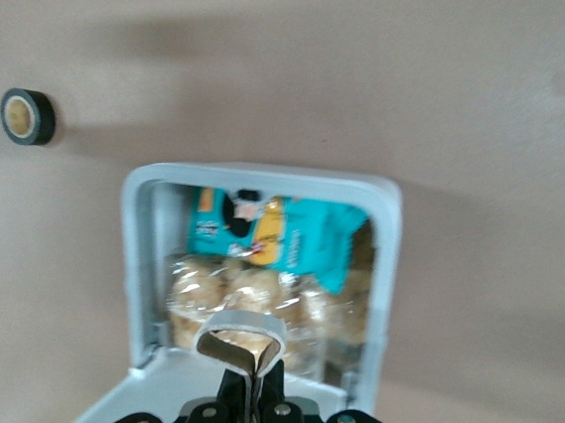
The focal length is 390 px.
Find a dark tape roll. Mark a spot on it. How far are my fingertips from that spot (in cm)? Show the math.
Where the fingertips would meet: at (255, 379), depth ≈ 16.4 cm
Dark tape roll: at (27, 114), depth ≈ 37.8 cm
Forward = object depth − fingertip depth = 37.8 − 16.4 = 21.4 cm
Right of the fingertips ≈ -24.1 cm
Down from the fingertips ≈ -18.4 cm
Distance = √(forward² + right² + down²) = √(21.4² + (-24.1)² + (-18.4)²) = 37.1 cm
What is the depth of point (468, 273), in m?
0.278
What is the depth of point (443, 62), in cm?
25.4
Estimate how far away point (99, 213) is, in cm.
38.9
